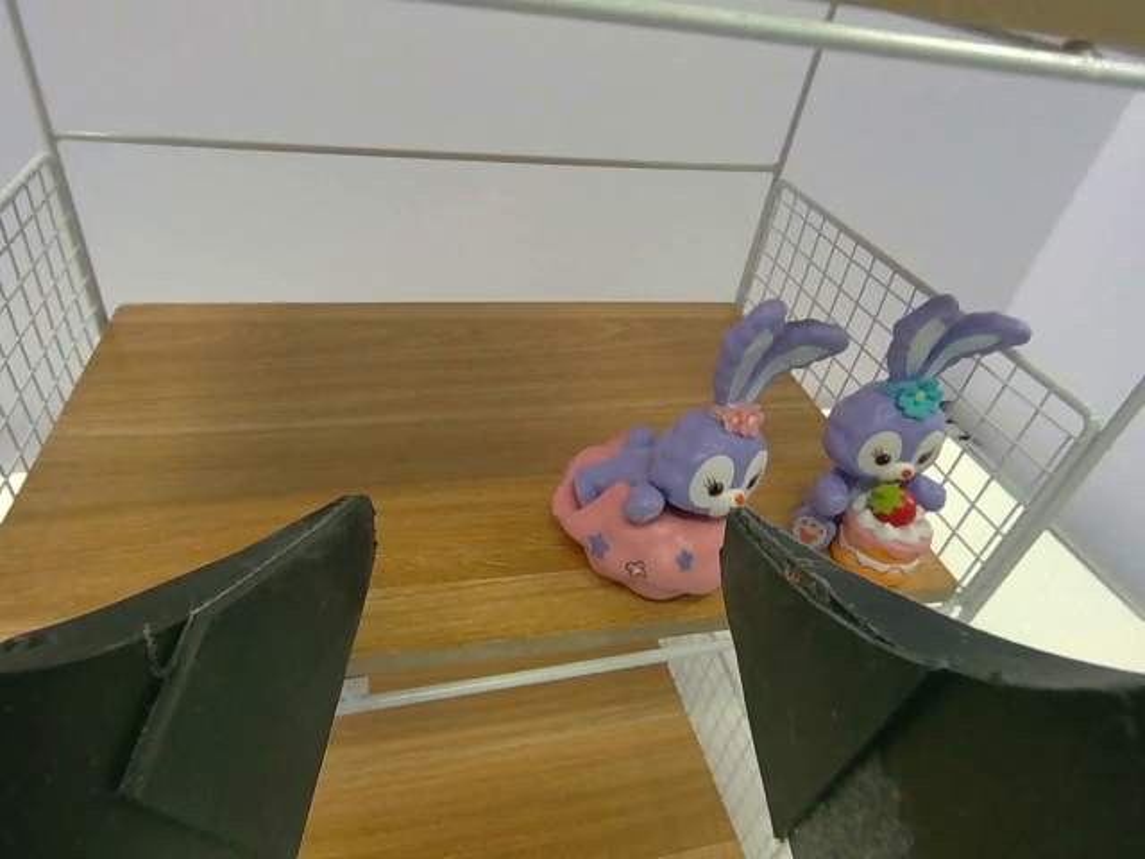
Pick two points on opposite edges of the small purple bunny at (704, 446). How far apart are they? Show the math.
Real size ≈ 7.2 cm
Opposite edges: (628, 518), (834, 324)
Size in pixels = √((834 − 628)² + (518 − 324)²) = 283 px
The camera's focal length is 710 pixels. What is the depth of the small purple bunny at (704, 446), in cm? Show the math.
Distance from the camera = focal length × real size / size in pixels = 710 × 7.2 / 283 = 18.1 cm
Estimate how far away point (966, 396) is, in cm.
81.5
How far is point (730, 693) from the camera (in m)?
0.47
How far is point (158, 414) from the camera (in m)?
0.25
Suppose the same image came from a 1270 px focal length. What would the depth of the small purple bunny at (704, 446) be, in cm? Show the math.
Distance from the camera = focal length × real size / size in pixels = 1270 × 7.2 / 283 = 32.3 cm
